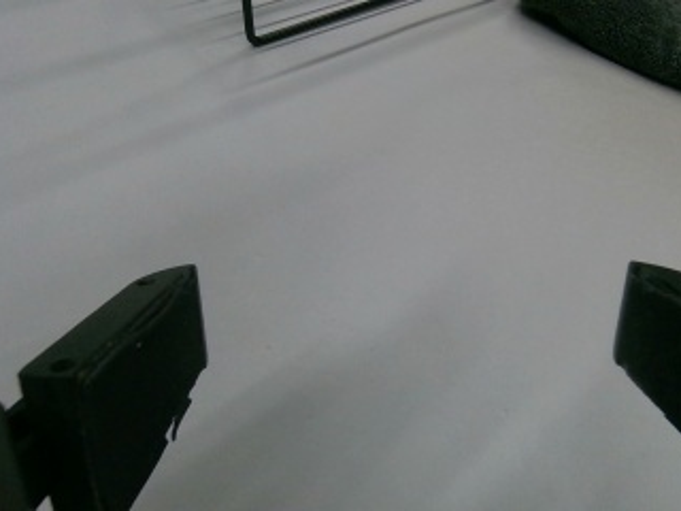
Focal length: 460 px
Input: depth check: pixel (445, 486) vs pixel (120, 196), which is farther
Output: pixel (120, 196)
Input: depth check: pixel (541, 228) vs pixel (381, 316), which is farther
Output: pixel (541, 228)
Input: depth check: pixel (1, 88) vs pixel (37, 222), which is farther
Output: pixel (1, 88)
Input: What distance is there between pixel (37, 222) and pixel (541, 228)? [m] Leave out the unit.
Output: 0.183
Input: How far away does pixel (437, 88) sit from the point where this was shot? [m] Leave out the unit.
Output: 0.225
